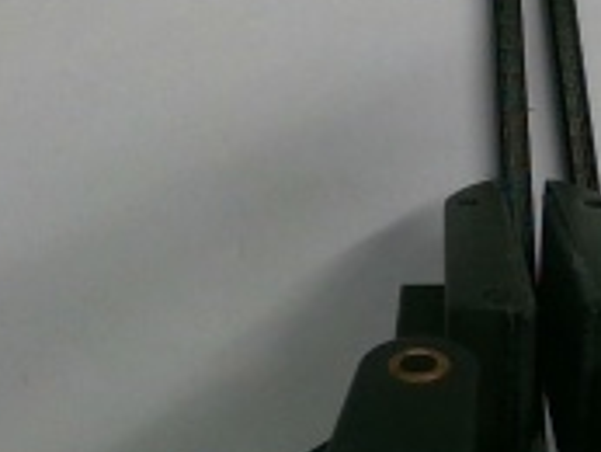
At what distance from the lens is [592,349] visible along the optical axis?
0.234 ft

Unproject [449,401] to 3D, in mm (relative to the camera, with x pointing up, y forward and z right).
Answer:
(-15, 65, 13)

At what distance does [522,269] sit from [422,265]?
0.114 feet

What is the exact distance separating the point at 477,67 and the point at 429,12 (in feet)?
0.047

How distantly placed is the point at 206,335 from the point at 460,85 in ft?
0.189

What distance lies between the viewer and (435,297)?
0.087m

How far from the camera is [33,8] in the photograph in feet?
0.450

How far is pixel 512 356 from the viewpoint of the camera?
7.4cm

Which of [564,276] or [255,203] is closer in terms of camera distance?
[564,276]

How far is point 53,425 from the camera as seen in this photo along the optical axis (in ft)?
0.363

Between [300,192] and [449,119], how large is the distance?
2.8 cm

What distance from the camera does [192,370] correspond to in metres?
0.112

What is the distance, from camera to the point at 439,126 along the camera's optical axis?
4.85 inches

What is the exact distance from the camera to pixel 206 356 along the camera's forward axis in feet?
0.368

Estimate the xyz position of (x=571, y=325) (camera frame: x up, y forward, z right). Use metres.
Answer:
(-0.011, 0.076, 0.029)

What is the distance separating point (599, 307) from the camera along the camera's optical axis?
0.230 ft

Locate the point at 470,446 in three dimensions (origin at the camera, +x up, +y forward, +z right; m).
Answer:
(-0.018, 0.059, 0.014)

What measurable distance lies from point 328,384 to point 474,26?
67mm

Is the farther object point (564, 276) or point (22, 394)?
point (22, 394)

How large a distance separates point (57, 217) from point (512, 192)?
0.068 meters

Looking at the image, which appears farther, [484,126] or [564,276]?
[484,126]
